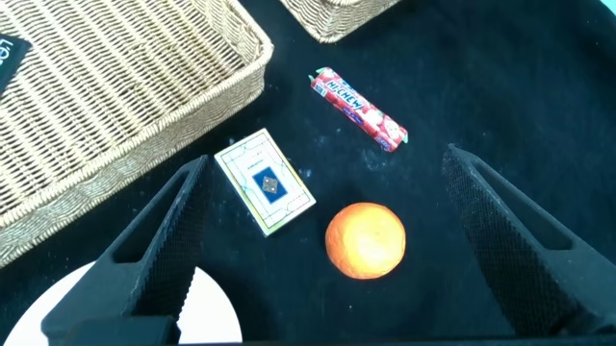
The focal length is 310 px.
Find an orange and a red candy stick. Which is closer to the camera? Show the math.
Orange: pixel (365, 240), depth ≈ 26.1 cm
Red candy stick: pixel (358, 109), depth ≈ 35.5 cm
Compare the depths: 26.1 < 35.5
Closer: orange
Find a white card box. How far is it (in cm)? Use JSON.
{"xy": [265, 183], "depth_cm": 30.9}
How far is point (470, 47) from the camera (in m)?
0.457
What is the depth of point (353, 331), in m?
0.301
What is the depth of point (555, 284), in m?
0.068
